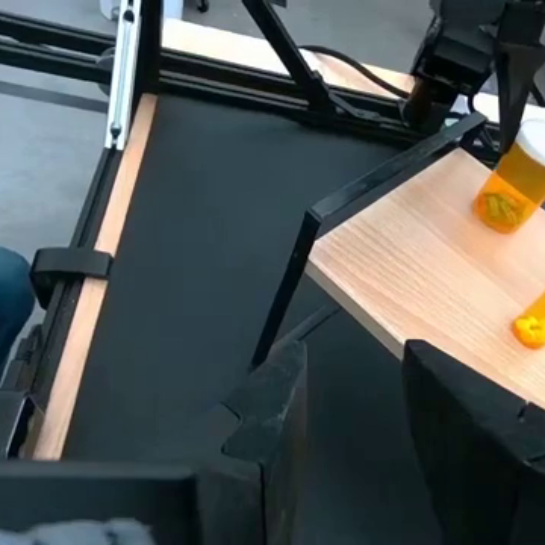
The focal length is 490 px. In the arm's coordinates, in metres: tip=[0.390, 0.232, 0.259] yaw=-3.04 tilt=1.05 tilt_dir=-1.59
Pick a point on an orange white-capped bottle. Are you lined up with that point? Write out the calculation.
Orange white-capped bottle: at (524, 174)
Where the gripper would land if lowered straight down: below the image
Error right in the image ~ 0.145 m
Error up in the image ~ 0.189 m
Image right, in the arm's axes = (cos(yaw), sin(yaw)) = (cos(-3.04), sin(-3.04)) = (-0.995, -0.101)
Image up, in the arm's axes = (-sin(yaw), cos(yaw)) = (0.101, -0.995)
Move = error right * image right + error up * image up = 0.145 * (-0.995, -0.101) + 0.189 * (0.101, -0.995) = (-0.125, -0.203) m
Goal = tip + move = (0.390, 0.232) + (-0.125, -0.203) = (0.265, 0.029) m
Length of the move = sqrt((-0.125)**2 + (-0.203)**2) = 0.238 m
Lined up (within 0.02 m)? 0.238 >= 0.02, so no
